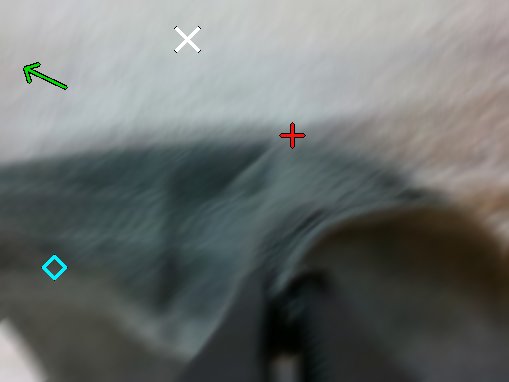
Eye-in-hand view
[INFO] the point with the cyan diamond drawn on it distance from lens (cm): 33.0
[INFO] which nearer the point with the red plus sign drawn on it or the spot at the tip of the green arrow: point with the red plus sign drawn on it
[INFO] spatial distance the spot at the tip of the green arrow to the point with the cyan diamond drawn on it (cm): 13.8
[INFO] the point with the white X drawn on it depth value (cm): 28.7
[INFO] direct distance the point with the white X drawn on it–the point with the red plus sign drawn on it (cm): 8.8
